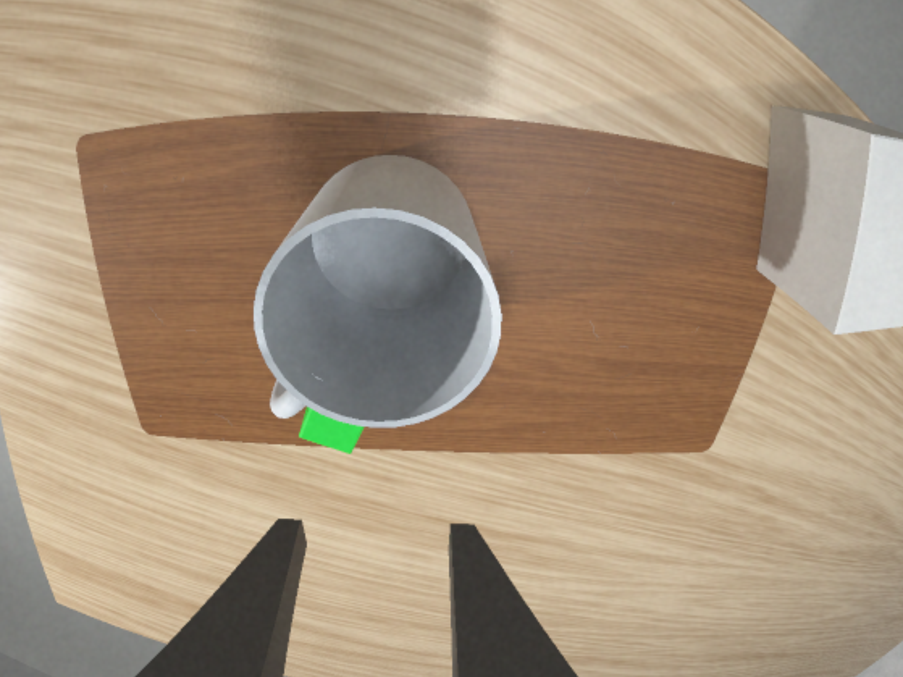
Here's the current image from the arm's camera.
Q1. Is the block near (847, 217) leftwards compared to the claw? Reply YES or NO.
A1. NO

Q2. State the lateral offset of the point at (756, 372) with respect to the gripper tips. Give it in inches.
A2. right by 9.3 inches

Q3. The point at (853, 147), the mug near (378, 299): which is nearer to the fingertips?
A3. the mug near (378, 299)

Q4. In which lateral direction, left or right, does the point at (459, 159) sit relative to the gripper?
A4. right

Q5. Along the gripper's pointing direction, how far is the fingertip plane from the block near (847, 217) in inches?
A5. 4.0 inches

